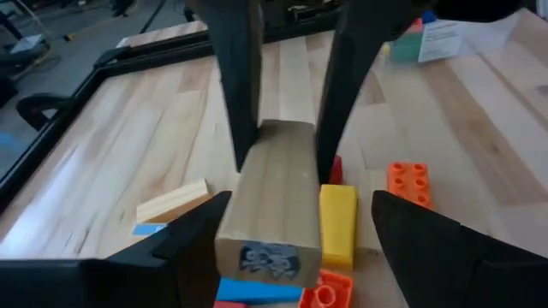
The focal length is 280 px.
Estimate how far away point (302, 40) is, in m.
0.474
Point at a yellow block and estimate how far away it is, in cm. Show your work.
Position in the image: (337, 195)
Edge pixels: (338, 185), (338, 268)
Size in the image = 268 - 185 = 83 px
Real size ≈ 6.4 cm
Distance from the camera = focal length * real size / size in the image = 280 * 6.4 / 83 = 21.6 cm
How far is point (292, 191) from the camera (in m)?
0.082
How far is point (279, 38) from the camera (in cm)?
48.7
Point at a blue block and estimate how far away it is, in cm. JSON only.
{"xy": [248, 292], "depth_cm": 20.5}
